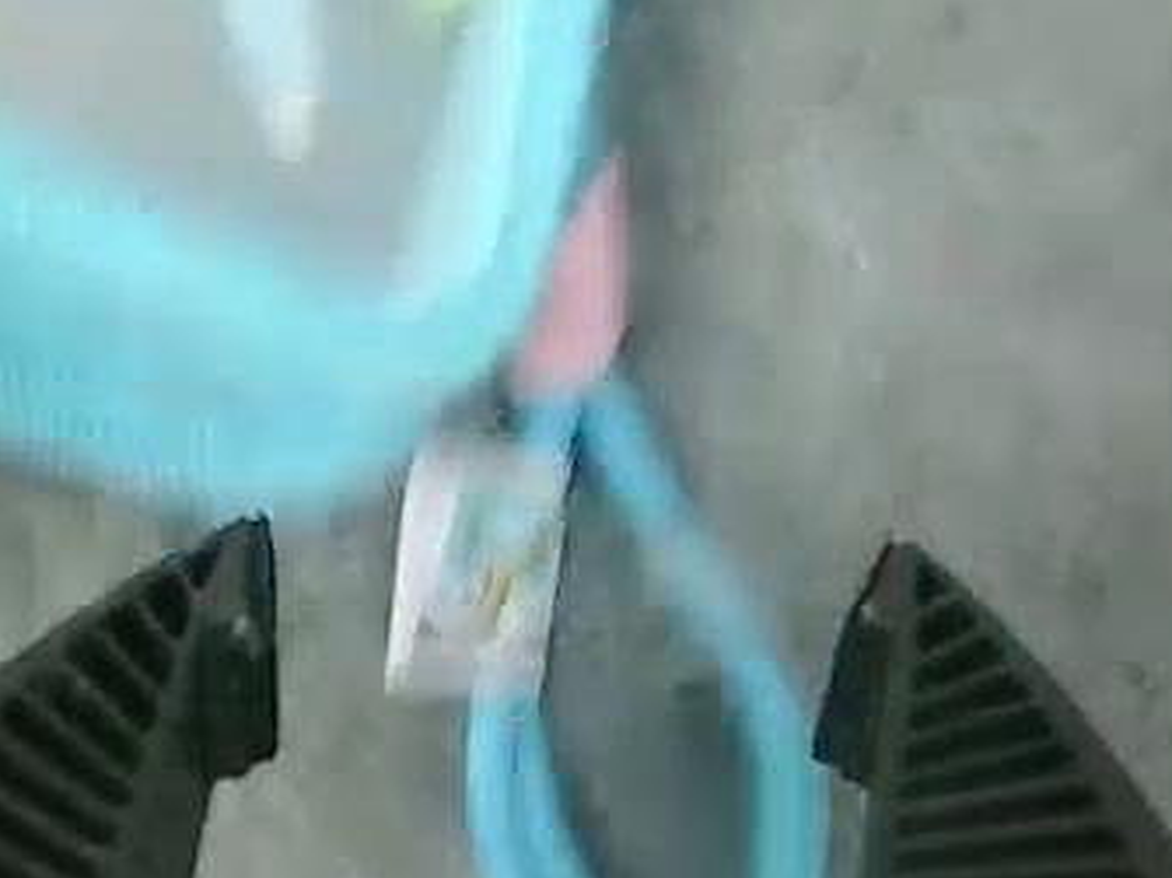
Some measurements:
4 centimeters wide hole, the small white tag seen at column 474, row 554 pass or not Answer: yes
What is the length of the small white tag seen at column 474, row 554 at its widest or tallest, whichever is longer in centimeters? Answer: 3.6
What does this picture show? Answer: A blurry close-up shows two black ribbed gripper fingers over a grey surface, with a light blue looped strap or cord, a small whitish rectangular piece and a pink piece between or near them.
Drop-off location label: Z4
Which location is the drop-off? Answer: The drop-off location is Z4.
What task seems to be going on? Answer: Possibly picking up a blue item
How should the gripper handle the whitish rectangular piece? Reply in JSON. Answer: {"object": "whitish rectangular piece", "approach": "close the fingers slowly on its opposite sides", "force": "gentle", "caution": "avoid snagging or pulling the blue strands"}
